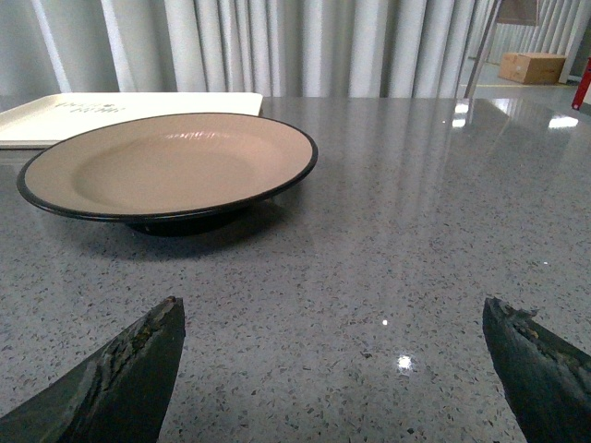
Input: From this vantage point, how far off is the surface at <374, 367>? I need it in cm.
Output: Estimated at 18.0 cm.
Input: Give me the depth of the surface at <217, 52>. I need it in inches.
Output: Maybe 26.4 in.
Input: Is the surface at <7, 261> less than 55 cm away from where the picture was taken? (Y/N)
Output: Y.
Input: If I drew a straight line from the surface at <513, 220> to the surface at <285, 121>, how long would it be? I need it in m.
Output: Approximately 0.359 m.
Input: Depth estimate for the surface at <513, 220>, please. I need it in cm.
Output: 30.4 cm or so.
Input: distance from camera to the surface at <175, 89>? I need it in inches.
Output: That's 28.9 in.
